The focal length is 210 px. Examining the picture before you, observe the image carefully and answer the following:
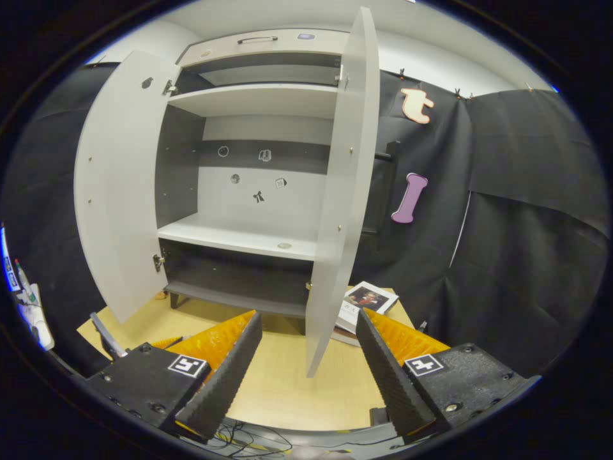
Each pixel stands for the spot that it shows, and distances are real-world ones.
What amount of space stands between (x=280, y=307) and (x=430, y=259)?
0.876 meters

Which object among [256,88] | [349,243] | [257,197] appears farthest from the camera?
[257,197]

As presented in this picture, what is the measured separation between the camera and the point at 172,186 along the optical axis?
0.525 metres

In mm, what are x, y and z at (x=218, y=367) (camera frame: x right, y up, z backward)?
(-41, -72, -67)

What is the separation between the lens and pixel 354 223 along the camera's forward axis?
20.2cm

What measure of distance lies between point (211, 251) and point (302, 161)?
55.5 centimetres

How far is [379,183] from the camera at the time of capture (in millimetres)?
876

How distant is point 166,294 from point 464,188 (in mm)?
1536

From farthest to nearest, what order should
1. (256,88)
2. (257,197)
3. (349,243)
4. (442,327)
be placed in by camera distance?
(442,327) → (257,197) → (256,88) → (349,243)

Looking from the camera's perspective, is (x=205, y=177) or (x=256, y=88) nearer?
(x=256, y=88)

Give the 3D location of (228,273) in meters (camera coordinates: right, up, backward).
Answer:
(-0.299, -0.188, -0.736)

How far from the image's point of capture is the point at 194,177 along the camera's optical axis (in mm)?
642

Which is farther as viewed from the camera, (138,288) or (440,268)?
(440,268)

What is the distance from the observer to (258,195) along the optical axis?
69.5 centimetres

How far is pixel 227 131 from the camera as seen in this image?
0.617 metres

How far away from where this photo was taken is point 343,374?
45.4 centimetres

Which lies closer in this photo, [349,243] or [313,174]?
[349,243]

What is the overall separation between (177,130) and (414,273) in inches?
51.62

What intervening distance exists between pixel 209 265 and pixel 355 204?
2.440ft

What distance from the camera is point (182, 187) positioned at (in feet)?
1.918

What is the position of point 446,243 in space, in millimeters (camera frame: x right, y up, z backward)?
(771, -80, -942)

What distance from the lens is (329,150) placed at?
633 mm

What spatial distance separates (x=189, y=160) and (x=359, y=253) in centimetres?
89.6
